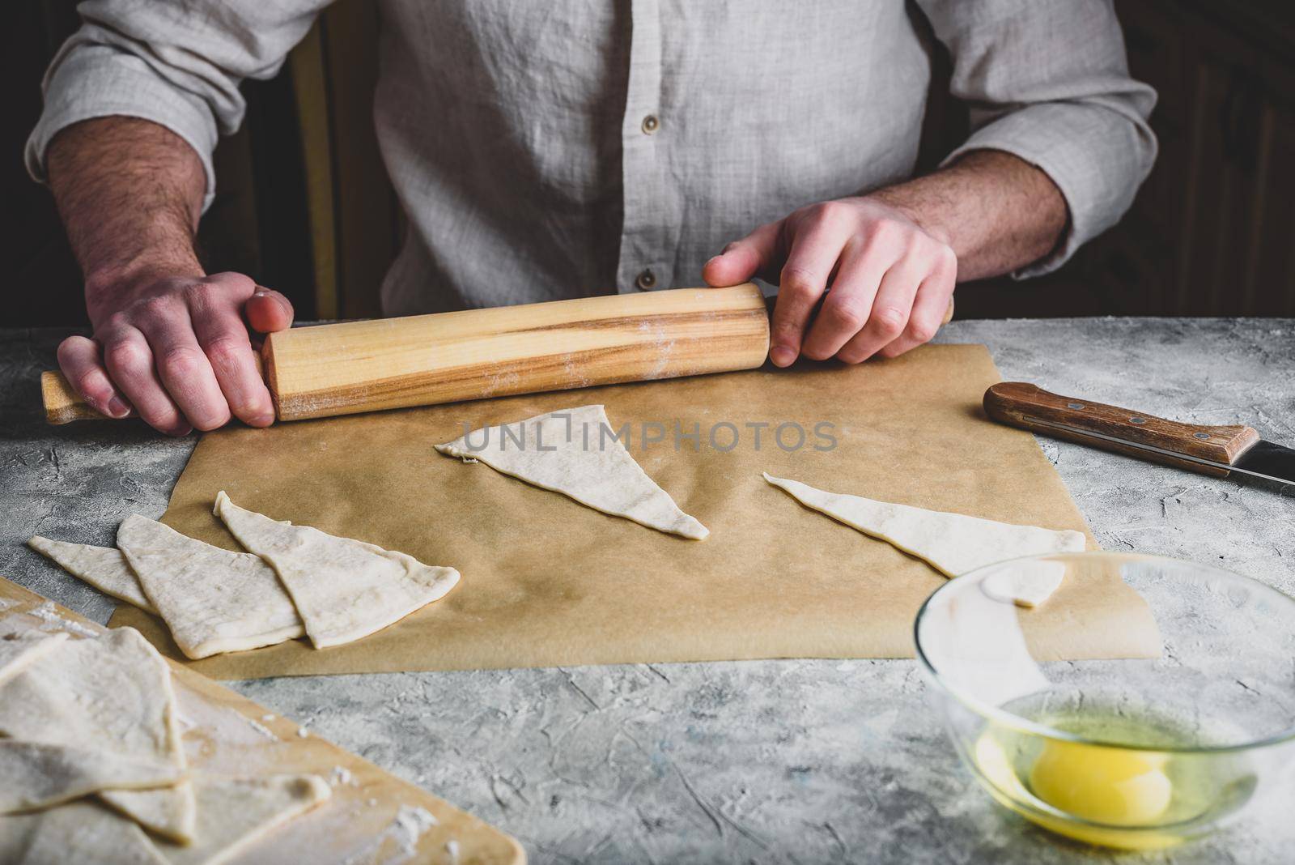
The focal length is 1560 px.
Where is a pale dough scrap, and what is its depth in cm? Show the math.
Pixel: (943, 535)
Edges: (764, 478), (1080, 551)
Size in pixels = √((1080 − 764)² + (551 − 478)²) = 324 px
Physical size ≈ 13.7 cm
Depth = focal length × physical size / size in pixels = 1560 × 13.7 / 324 = 66.0 cm
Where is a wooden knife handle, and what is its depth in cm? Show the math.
Pixel: (1117, 426)
Edges: (984, 400), (1243, 452)
Size in pixels = √((1243 − 984)² + (452 − 400)²) = 264 px
Physical size ≈ 12.3 cm
Depth = focal length × physical size / size in pixels = 1560 × 12.3 / 264 = 72.7 cm
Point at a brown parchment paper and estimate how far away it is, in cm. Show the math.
Pixel: (641, 571)
Edges: (113, 618), (1076, 517)
Size in pixels = √((1076 − 113)² + (618 − 517)²) = 968 px
Physical size ≈ 42.5 cm
Depth = focal length × physical size / size in pixels = 1560 × 42.5 / 968 = 68.5 cm
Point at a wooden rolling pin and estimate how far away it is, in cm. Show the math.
Pixel: (494, 354)
Edges: (47, 399), (947, 315)
Size in pixels = √((947 − 47)² + (399 − 315)²) = 904 px
Physical size ≈ 45.4 cm
Depth = focal length × physical size / size in pixels = 1560 × 45.4 / 904 = 78.3 cm
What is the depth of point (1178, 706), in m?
0.565
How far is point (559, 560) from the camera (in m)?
0.653
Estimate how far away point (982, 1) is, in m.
0.966
